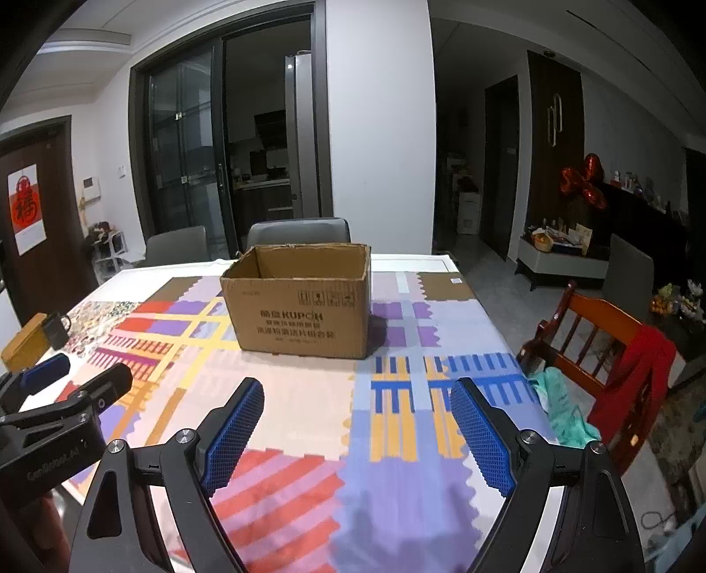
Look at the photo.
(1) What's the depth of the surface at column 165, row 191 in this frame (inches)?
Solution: Roughly 62.1 in from the viewpoint.
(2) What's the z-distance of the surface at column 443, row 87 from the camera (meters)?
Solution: The camera is 2.952 m from the surface at column 443, row 87.
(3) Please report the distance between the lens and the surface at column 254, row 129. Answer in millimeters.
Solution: I'd say 2995 mm.
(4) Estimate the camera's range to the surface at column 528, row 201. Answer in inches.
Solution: Depth: 80.6 in.
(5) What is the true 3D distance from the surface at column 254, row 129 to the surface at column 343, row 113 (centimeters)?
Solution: Looks like 259.1 cm.
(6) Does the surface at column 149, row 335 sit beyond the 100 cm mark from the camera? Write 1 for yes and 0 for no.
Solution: 0
